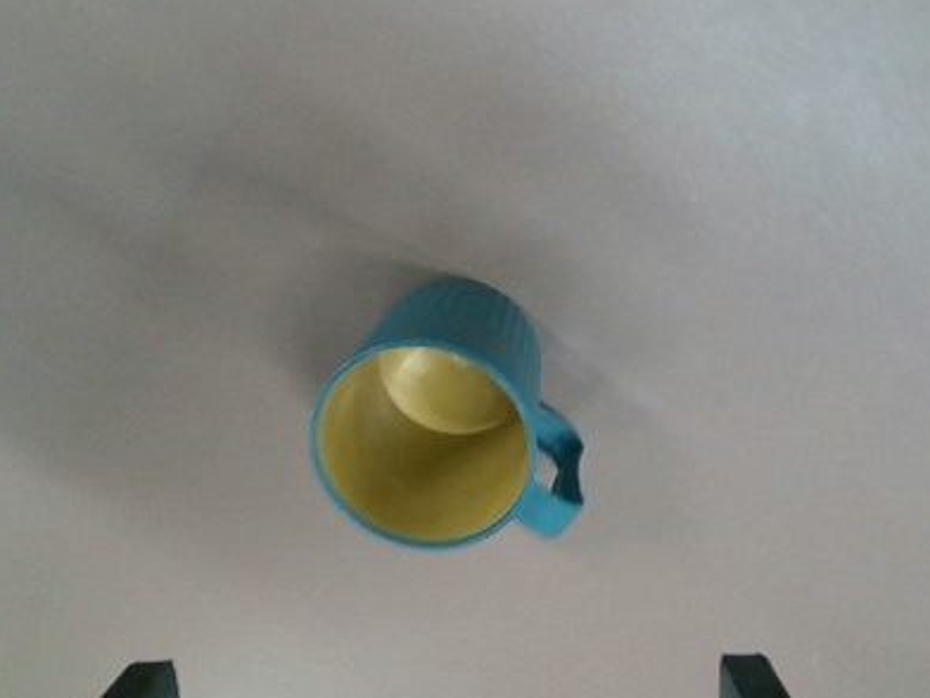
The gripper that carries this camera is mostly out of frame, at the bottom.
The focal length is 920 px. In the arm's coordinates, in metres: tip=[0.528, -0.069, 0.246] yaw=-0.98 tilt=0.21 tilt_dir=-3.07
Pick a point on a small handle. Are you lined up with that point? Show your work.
Small handle: pixel (561, 468)
Where the gripper would land: (540, 307)
Offset right in the image ≈ 0.011 m
Offset up in the image ≈ -0.066 m
Image right, in the arm's axes = (cos(yaw), sin(yaw)) = (cos(-0.98), sin(-0.98)) = (0.557, -0.830)
Image up, in the arm's axes = (-sin(yaw), cos(yaw)) = (0.830, 0.557)
Move = offset right · image right + offset up · image up = 0.011 · (0.557, -0.830) + (-0.066) · (0.830, 0.557) = (-0.049, -0.046) m
New position = tip + move = (0.528, -0.069) + (-0.049, -0.046) = (0.479, -0.115) m
Length of the move = √((-0.049)² + (-0.046)²) = 0.067 m
Lined up (within 0.02 m)? 0.067 ≥ 0.02, so no
